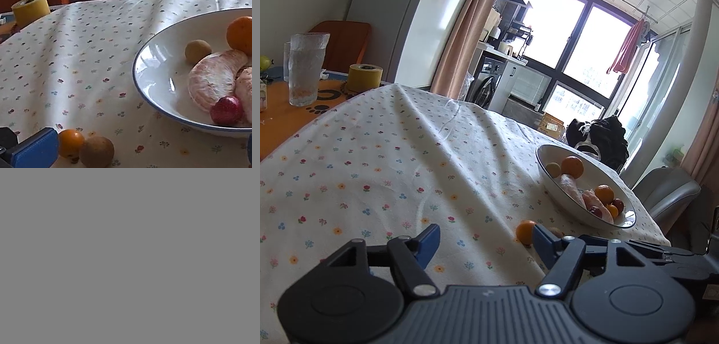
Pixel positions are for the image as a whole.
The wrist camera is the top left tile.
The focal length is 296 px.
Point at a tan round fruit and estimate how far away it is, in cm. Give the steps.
Pixel: (197, 51)
Edge pixels: (185, 58), (207, 43)
Apparent size = √((207 - 185)² + (58 - 43)²) = 27 px
True size ≈ 2.8 cm
Depth = focal length · true size / apparent size = 296 · 2.8 / 27 = 30.7 cm
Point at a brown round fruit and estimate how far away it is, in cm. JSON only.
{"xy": [97, 153], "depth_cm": 20.8}
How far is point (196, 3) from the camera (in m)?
0.500
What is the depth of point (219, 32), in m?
0.331
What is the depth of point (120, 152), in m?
0.227
